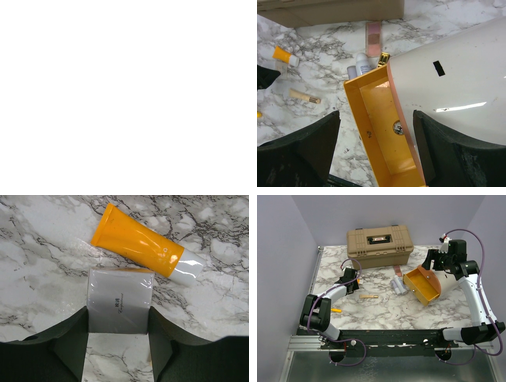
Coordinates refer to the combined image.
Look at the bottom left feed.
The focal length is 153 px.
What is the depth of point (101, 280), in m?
0.128
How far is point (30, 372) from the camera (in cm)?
5.8
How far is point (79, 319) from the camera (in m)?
0.109
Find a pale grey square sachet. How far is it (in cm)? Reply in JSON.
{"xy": [118, 300], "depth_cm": 13.2}
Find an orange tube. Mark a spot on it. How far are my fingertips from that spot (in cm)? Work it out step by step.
Where the fingertips would meet: at (118, 309), depth ~ 14.9 cm
Orange tube: at (136, 242), depth ~ 15.4 cm
Forward = object depth - fingertip depth = 15.4 - 14.9 = 0.5 cm
Right of the fingertips ~ 1.7 cm
Down from the fingertips ~ -6.8 cm
Straight-line distance = sqrt(forward**2 + right**2 + down**2) = sqrt(0.5**2 + 1.7**2 + (-6.8)**2) = 7.0 cm
